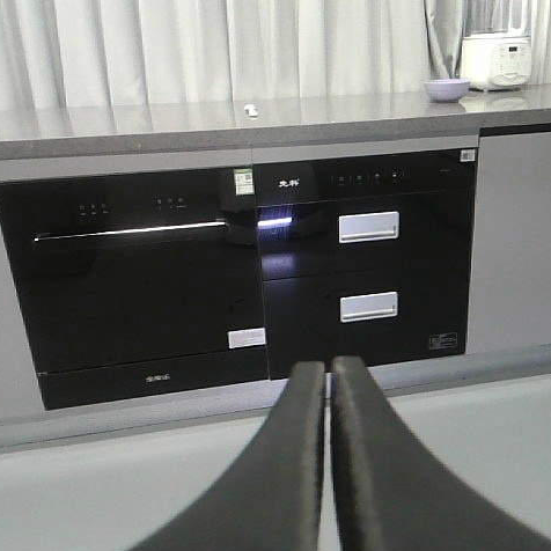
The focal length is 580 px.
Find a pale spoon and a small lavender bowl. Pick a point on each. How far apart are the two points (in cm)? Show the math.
Pale spoon: pixel (250, 110), depth: about 160.5 cm
Small lavender bowl: pixel (447, 88), depth: about 162.9 cm
Difference in the image plane: about 55.4 cm
Depth difference = 162.9 - 160.5 = 2.4 cm
Total distance = sqrt(difference in the image plane^2 + depth difference^2) = sqrt(55.4^2 + 2.4^2) = 55.5 cm
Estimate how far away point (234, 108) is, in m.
1.745
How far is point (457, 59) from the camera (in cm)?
205.7
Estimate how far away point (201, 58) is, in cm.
188.1
